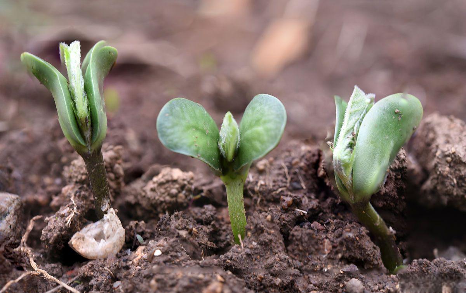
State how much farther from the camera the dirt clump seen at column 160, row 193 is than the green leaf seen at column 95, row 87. About 2.1 centimetres.
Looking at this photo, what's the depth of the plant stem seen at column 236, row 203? About 10.9 centimetres.
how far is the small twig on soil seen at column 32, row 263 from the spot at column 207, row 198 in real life About 3.9 centimetres.
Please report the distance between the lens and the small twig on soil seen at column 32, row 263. About 10.8 centimetres.
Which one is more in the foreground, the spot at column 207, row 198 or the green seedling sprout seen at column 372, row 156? The green seedling sprout seen at column 372, row 156.
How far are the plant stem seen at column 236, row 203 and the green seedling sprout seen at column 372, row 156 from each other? About 2.7 centimetres.
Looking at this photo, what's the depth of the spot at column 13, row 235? About 11.3 centimetres.
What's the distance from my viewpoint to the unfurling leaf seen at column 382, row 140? About 10.2 centimetres.
